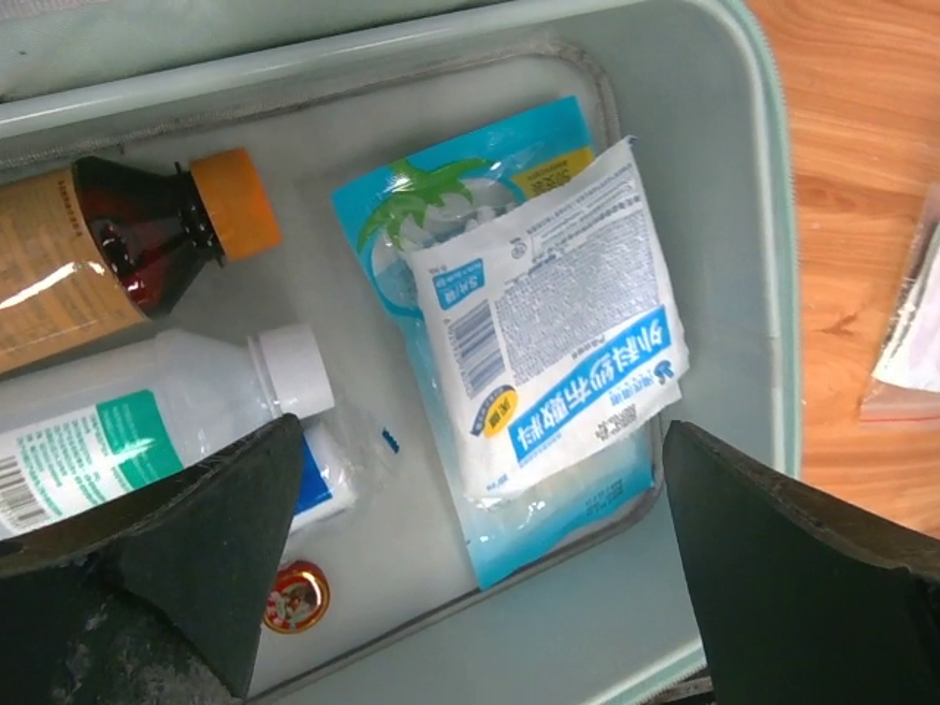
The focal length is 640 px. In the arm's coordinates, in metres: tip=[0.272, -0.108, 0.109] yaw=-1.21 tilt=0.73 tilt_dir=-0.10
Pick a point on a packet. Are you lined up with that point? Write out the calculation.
Packet: at (548, 304)
Spot straight below the gripper: (406, 361)
Gap right in the image ~ 0.040 m
Gap up in the image ~ 0.021 m
Image right, in the arm's axes = (cos(yaw), sin(yaw)) = (cos(-1.21), sin(-1.21)) = (0.353, -0.936)
Image up, in the arm's axes = (-sin(yaw), cos(yaw)) = (0.936, 0.353)
Move = gap right * image right + gap up * image up = 0.040 * (0.353, -0.936) + 0.021 * (0.936, 0.353) = (0.034, -0.030) m
New position = tip + move = (0.272, -0.108) + (0.034, -0.030) = (0.306, -0.138) m
Distance to move = sqrt(0.034**2 + (-0.030)**2) = 0.045 m
Lined up (within 0.02 m)? 0.045 >= 0.02, so no
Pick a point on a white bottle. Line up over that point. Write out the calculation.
White bottle: at (47, 441)
Spot straight below the gripper: (406, 361)
Gap right in the image ~ -0.099 m
Gap up in the image ~ -0.008 m
Image right, in the arm's axes = (cos(yaw), sin(yaw)) = (cos(-1.21), sin(-1.21)) = (0.353, -0.936)
Image up, in the arm's axes = (-sin(yaw), cos(yaw)) = (0.936, 0.353)
Move = gap right * image right + gap up * image up = -0.099 * (0.353, -0.936) + (-0.008) * (0.936, 0.353) = (-0.042, 0.090) m
New position = tip + move = (0.272, -0.108) + (-0.042, 0.090) = (0.230, -0.018) m
Distance to move = sqrt((-0.042)**2 + 0.090**2) = 0.099 m
Lined up to begin with (within 0.02 m)? 0.099 >= 0.02, so no
